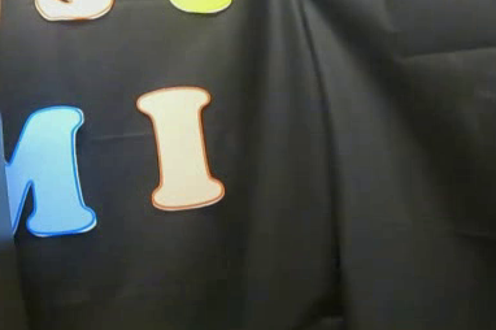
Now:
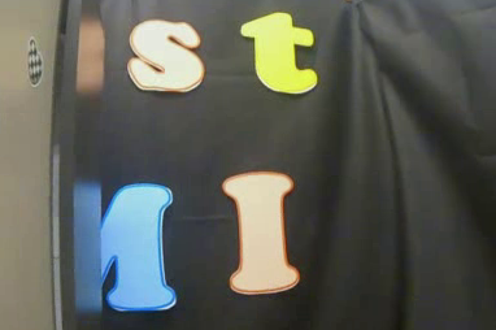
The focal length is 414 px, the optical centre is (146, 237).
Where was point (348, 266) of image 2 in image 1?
[277, 179]
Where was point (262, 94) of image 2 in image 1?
[175, 15]
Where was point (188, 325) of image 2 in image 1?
[111, 247]
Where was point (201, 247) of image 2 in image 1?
[118, 165]
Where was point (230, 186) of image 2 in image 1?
[144, 103]
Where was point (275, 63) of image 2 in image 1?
out of view
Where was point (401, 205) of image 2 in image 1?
[327, 115]
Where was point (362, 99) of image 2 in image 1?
[281, 15]
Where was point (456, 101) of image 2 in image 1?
[375, 7]
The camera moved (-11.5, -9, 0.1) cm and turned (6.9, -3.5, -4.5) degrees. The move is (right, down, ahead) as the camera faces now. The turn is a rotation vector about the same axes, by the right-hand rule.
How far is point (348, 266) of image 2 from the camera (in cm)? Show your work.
In image 1: (277, 179)
Lens distortion: too large to triangulate
Depth ≈ 84.6 cm
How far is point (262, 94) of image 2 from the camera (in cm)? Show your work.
In image 1: (175, 15)
Lens distortion: too large to triangulate
Depth ≈ 91.1 cm
